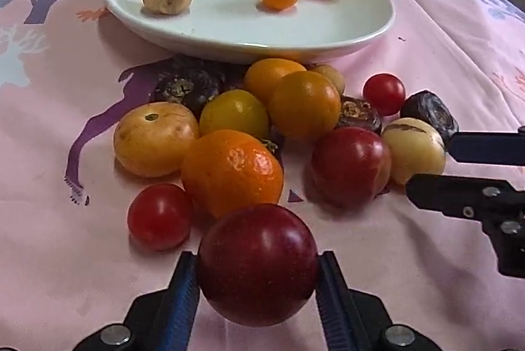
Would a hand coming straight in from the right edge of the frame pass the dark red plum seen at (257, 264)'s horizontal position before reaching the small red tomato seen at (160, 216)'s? yes
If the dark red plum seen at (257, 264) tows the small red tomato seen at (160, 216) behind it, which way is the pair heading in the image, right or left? right
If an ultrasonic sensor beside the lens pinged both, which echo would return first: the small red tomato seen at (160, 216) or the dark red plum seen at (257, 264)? the dark red plum
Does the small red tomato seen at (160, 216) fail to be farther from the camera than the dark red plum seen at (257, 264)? no
